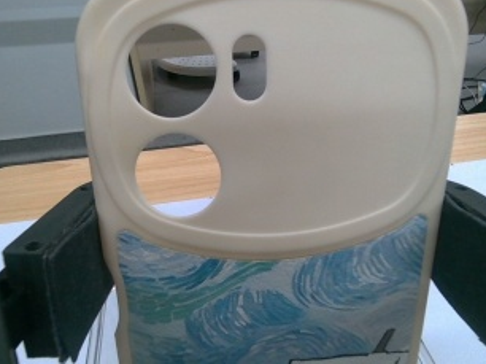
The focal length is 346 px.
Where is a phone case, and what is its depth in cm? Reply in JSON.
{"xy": [277, 180], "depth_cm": 7.3}
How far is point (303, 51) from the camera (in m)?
0.066
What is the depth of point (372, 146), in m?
0.072
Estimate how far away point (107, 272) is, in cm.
8.4
